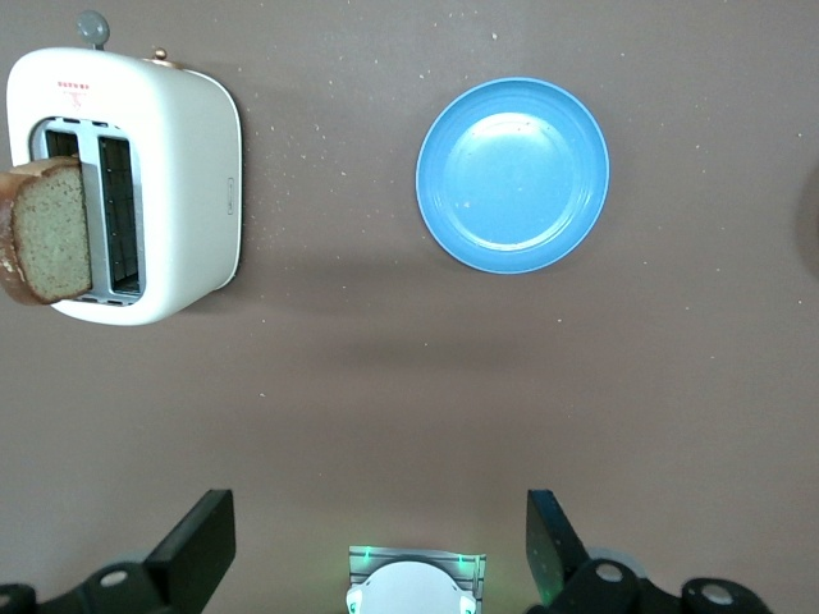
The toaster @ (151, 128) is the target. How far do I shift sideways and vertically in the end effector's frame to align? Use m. left by 0.194 meters / up by 0.185 meters
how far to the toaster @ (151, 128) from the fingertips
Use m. ~0.356 meters
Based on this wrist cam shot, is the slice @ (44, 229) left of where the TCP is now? yes
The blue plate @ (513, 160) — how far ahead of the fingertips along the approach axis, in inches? ~14.8 inches
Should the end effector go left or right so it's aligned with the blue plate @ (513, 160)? right
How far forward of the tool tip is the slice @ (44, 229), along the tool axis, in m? ~0.209 meters
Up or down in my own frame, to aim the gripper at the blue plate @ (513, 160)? up
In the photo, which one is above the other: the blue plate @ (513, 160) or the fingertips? the blue plate @ (513, 160)
